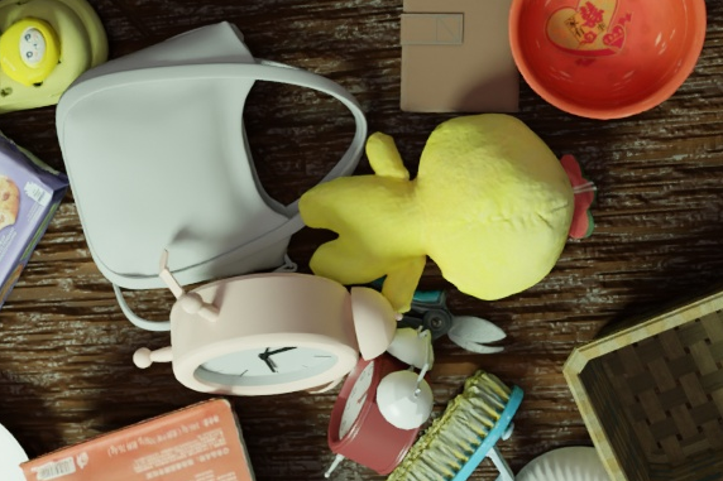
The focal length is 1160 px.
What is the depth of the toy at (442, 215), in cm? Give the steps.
Edges: (310, 260), (590, 205)
True size ≈ 20.3 cm
Size in pixels = √((590 − 310)² + (260 − 205)²) = 285 px
Depth = focal length × true size / size in pixels = 1160 × 20.3 / 285 = 82.6 cm
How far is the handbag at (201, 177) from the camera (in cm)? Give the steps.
Edges: (84, 237), (356, 99)
True size ≈ 22.9 cm
Size in pixels = √((356 − 84)² + (237 − 99)²) = 305 px
Depth = focal length × true size / size in pixels = 1160 × 22.9 / 305 = 87.1 cm
